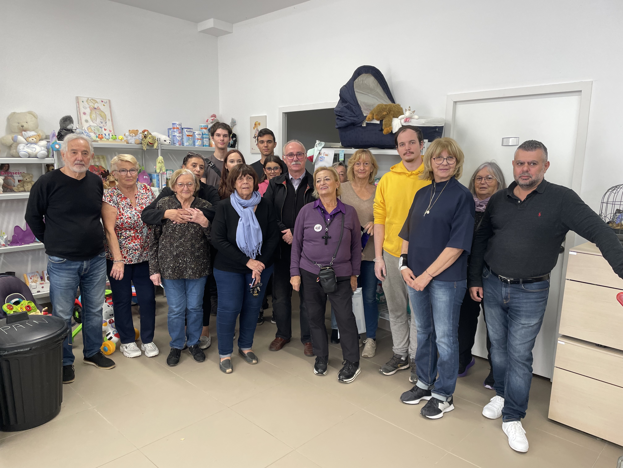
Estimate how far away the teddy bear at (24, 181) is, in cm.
416.8
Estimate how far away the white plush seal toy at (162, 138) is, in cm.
504.3
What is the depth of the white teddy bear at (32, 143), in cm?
408.2
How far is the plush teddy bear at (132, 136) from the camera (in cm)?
485.9
